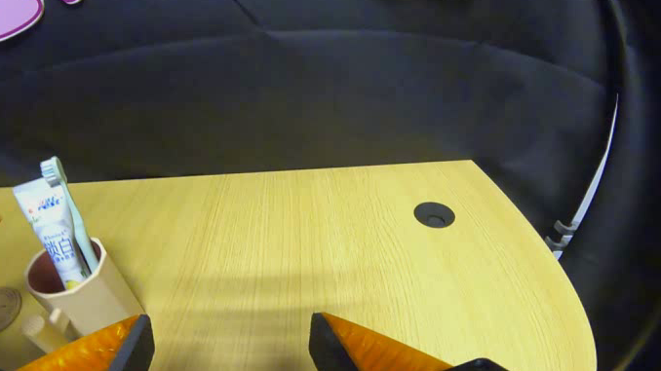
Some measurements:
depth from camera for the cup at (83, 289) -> 0.155 meters
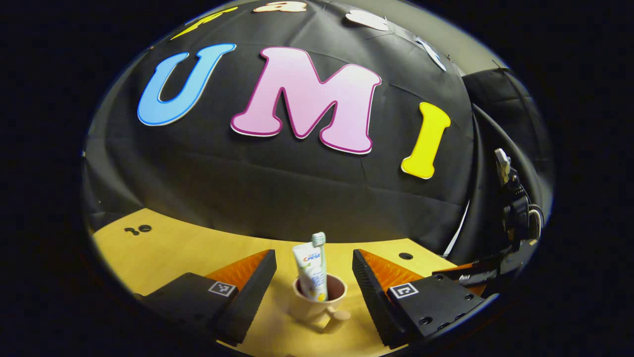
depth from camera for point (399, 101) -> 0.375 meters
